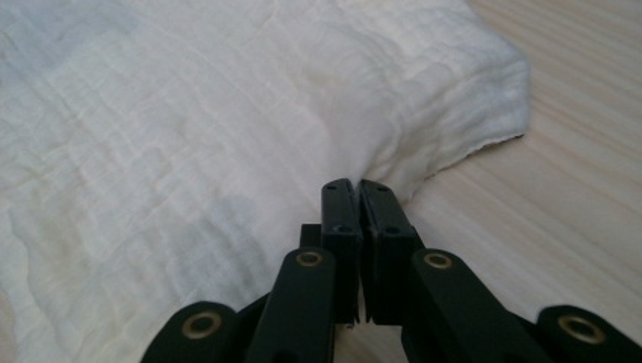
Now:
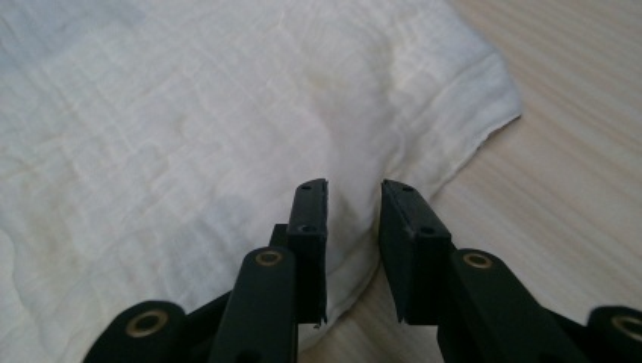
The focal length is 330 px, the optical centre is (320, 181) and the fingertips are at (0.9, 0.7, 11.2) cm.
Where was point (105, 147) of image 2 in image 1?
[110, 152]
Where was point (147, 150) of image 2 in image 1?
[151, 153]
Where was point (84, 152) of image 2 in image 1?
[90, 157]
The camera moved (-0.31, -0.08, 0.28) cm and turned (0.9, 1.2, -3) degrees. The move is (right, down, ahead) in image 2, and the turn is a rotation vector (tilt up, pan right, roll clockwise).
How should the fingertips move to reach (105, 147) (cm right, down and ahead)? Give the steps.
In image 1: (110, 152)
Lens distortion: small
With the camera's turn undone = (110, 152) rotated by (-0.9, -1.2, 3) degrees = (102, 146)
Shift in x = 102 - 105 = -3 px, too small to triangulate
Depth by eye: about 12.9 cm
Right of the camera = (x - centre x) * depth / focal length = (105 - 320) * 12.9 / 330 = -8.4 cm
Down from the camera = (y - centre y) * depth / focal length = (147 - 181) * 12.9 / 330 = -1.3 cm
From the fingertips = (right, down, depth) - fingertips = (-8.4, -1.3, 12.9) - (0.9, 0.7, 11.2) = (-9.3, -2.0, 1.7) cm
Would the fingertips close on that exact spot? no
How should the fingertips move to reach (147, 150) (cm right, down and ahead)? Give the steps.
In image 1: (151, 153)
Lens distortion: small
With the camera's turn undone = (151, 153) rotated by (-0.9, -1.2, 3) degrees = (144, 149)
Shift in x = 144 - 147 = -3 px, too small to triangulate
Depth by eye: about 12.8 cm
Right of the camera = (x - centre x) * depth / focal length = (147 - 320) * 12.8 / 330 = -6.7 cm
Down from the camera = (y - centre y) * depth / focal length = (150 - 181) * 12.8 / 330 = -1.2 cm
From the fingertips = (right, down, depth) - fingertips = (-6.7, -1.2, 12.8) - (0.9, 0.7, 11.2) = (-7.6, -1.9, 1.6) cm
Would the fingertips close on that exact spot? no
